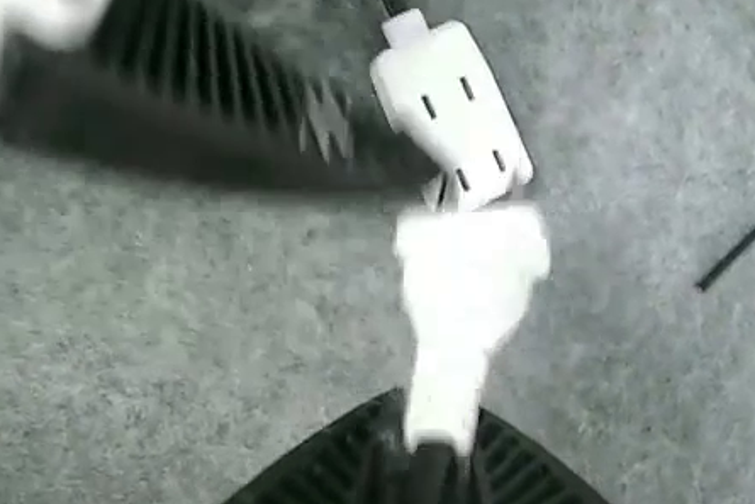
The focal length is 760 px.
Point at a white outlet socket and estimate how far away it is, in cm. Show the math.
Pixel: (452, 114)
Edge pixels: (398, 13), (492, 200)
Apparent size = sqrt((492 - 398)^2 + (200 - 13)^2) = 209 px
Actual size ≈ 5.5 cm
Depth = focal length * actual size / apparent size = 760 * 5.5 / 209 = 20.0 cm
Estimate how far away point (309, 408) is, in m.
0.224
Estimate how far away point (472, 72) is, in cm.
20.2
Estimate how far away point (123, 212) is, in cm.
20.6
